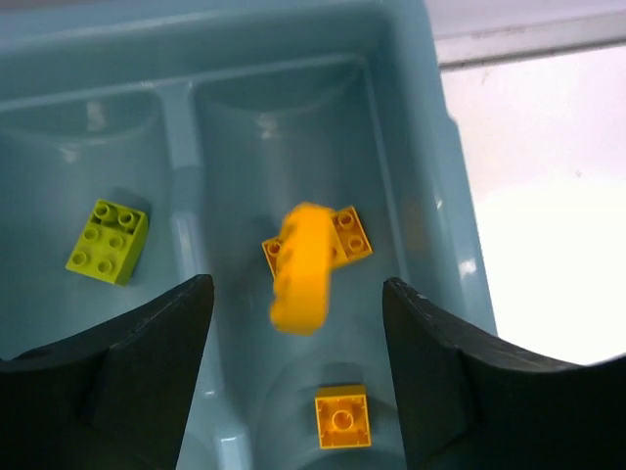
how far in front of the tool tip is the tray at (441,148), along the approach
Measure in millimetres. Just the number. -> 66
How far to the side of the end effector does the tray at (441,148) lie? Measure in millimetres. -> right 67
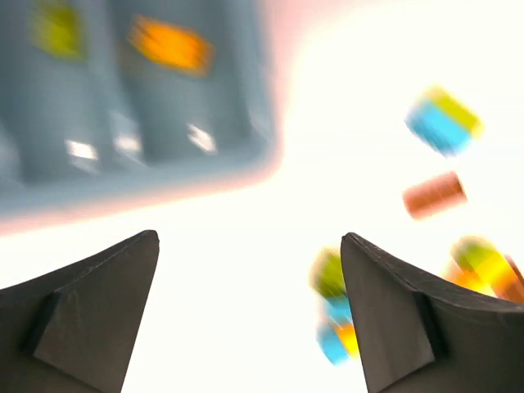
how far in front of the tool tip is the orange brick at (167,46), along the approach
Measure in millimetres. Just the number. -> 240
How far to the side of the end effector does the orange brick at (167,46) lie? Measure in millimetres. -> left 87
